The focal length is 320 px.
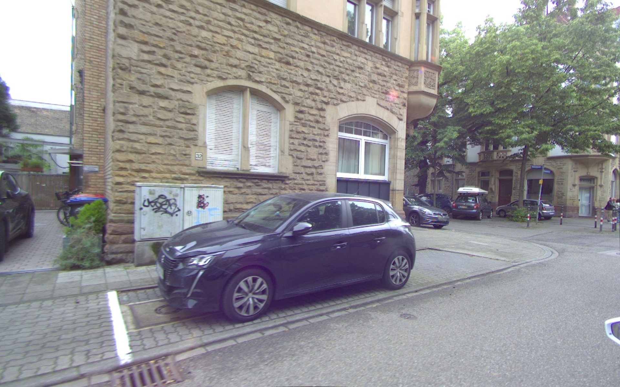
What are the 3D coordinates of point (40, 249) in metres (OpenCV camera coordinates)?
(-5.35, 1.01, 6.26)

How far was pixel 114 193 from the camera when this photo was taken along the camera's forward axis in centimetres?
562

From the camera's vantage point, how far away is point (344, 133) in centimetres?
908

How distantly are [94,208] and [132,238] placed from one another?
117 centimetres

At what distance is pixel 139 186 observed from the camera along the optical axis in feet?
17.9

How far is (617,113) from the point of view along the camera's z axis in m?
15.7

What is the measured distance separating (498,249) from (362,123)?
5.16 metres

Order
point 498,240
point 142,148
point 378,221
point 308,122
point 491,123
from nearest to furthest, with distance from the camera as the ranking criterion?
point 378,221, point 142,148, point 308,122, point 498,240, point 491,123

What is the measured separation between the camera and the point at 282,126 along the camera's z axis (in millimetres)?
7576

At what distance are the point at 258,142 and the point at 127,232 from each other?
10.7 ft

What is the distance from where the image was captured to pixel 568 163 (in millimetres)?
24409

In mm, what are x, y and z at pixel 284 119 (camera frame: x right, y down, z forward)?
(-683, -1786, 7733)

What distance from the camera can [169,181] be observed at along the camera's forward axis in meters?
5.73

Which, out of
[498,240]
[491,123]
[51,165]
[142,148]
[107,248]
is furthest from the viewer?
[51,165]

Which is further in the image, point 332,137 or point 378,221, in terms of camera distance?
point 332,137

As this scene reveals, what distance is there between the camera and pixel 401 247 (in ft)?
17.1

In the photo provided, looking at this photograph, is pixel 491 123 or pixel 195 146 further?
pixel 491 123

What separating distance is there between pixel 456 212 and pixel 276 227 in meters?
18.5

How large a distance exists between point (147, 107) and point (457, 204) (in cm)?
1807

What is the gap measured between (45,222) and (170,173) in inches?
261

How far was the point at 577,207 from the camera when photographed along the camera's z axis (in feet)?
81.7

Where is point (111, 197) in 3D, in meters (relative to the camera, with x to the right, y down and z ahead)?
(-3.54, 0.03, 5.60)

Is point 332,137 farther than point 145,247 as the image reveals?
Yes
